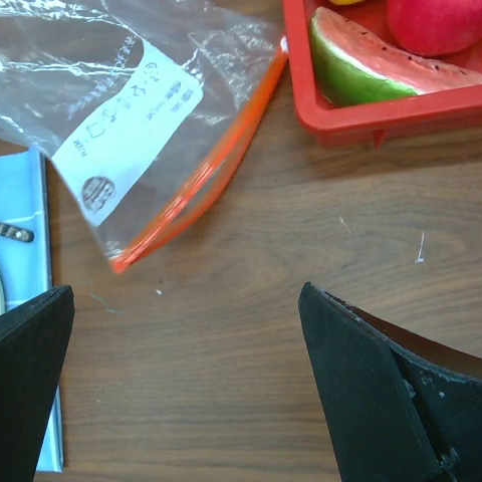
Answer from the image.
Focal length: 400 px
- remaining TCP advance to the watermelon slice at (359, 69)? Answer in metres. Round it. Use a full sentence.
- The along-axis distance from the fingertips to the watermelon slice at (359, 69) works out to 0.19 m.
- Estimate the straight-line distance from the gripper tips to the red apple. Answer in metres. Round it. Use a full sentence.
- The red apple is located 0.26 m from the end effector's fingertips.
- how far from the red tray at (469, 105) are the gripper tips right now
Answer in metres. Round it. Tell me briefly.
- Distance from the fingertips to the red tray: 0.21 m.
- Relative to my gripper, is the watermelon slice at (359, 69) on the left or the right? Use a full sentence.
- With respect to the fingers, the watermelon slice at (359, 69) is located on the right.
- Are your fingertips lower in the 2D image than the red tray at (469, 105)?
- Yes.
